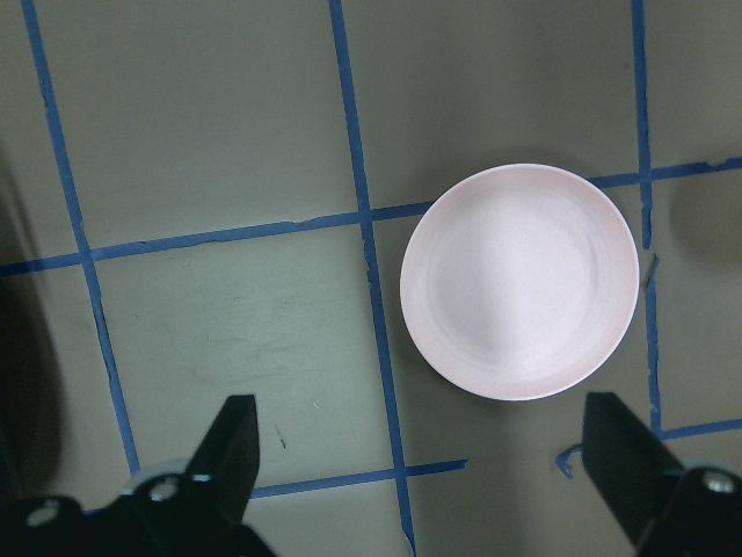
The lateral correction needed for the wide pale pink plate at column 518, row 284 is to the right.
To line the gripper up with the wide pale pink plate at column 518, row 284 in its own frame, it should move 10.1 centimetres right and 3.3 centimetres down.
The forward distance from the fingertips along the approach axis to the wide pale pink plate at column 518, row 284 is 31.4 centimetres.
